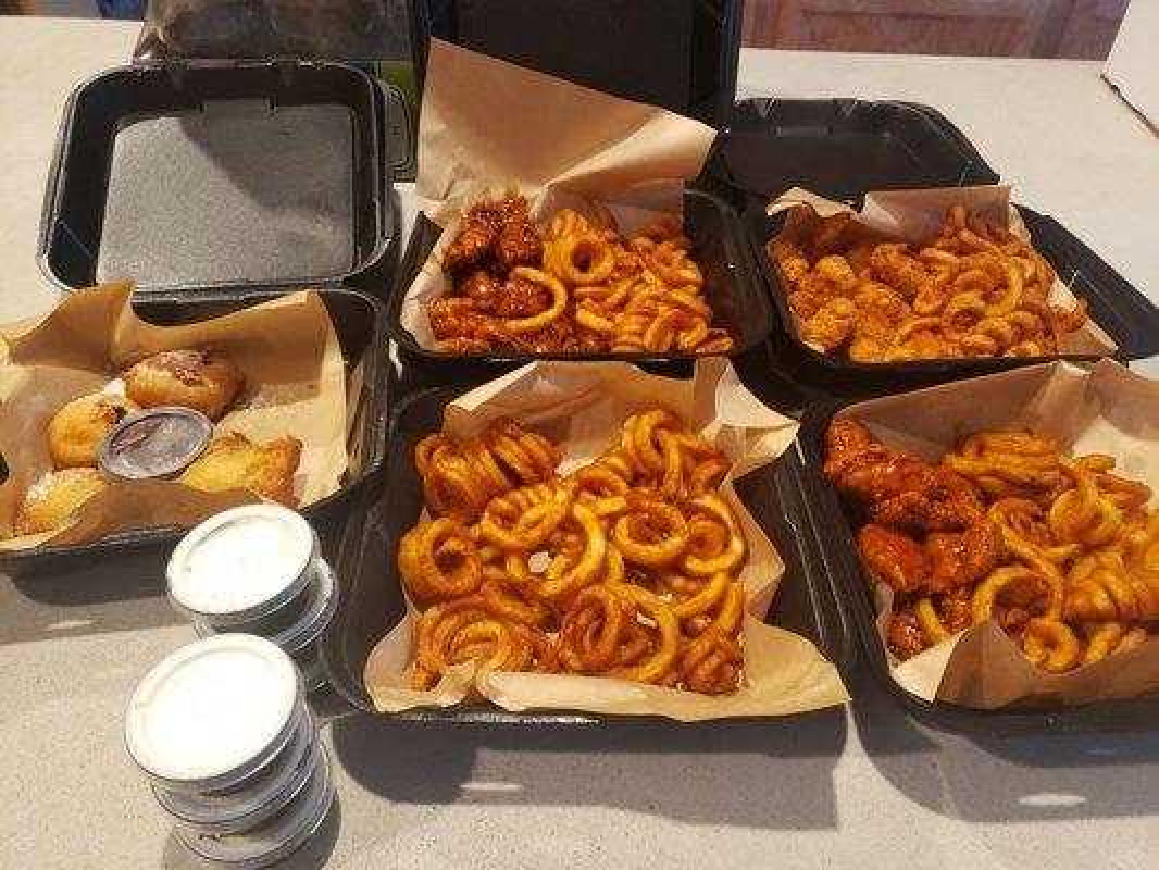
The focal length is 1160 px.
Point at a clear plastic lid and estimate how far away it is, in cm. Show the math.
Position in the image: (214, 712)
Edge pixels: (129, 753), (294, 668)
Apparent span = √((294 - 129)² + (753 - 668)²) = 186 px
Actual span ≈ 6.5 cm
Distance = focal length × actual span / apparent span = 1160 × 6.5 / 186 = 40.5 cm
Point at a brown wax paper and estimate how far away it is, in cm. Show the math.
Position in the image: (581, 438)
Edge pixels: (625, 364), (638, 712)
Apparent span = √((638 - 625)² + (712 - 364)²) = 348 px
Actual span ≈ 17.1 cm
Distance = focal length × actual span / apparent span = 1160 × 17.1 / 348 = 57.0 cm
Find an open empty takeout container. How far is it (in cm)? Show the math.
Position in the image: (218, 179)
Edge pixels: (48, 192), (383, 162)
Apparent span = √((383 - 48)² + (192 - 162)²) = 336 px
Actual span ≈ 20.5 cm
Distance = focal length × actual span / apparent span = 1160 × 20.5 / 336 = 70.8 cm
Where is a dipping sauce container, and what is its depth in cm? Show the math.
Position in the image: (257, 581)
Edge pixels: (188, 536), (325, 627)
Apparent span = √((325 - 188)² + (627 - 536)²) = 164 px
Actual span ≈ 6.4 cm
Distance = focal length × actual span / apparent span = 1160 × 6.4 / 164 = 45.3 cm
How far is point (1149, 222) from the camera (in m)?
0.79
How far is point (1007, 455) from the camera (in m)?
0.57
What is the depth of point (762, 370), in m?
0.63
